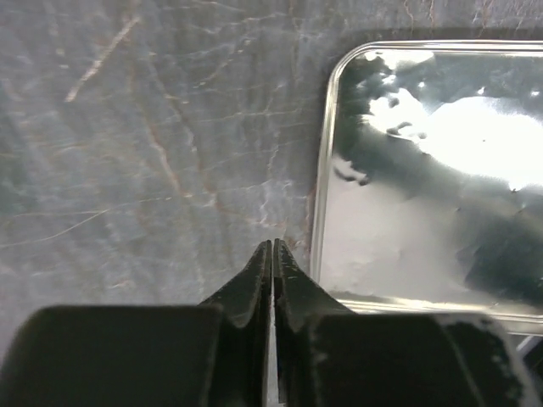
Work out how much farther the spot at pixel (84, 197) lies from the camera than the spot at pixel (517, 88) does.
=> 64 mm
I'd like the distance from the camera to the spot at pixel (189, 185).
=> 211 mm
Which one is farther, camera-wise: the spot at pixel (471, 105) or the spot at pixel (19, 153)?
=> the spot at pixel (19, 153)
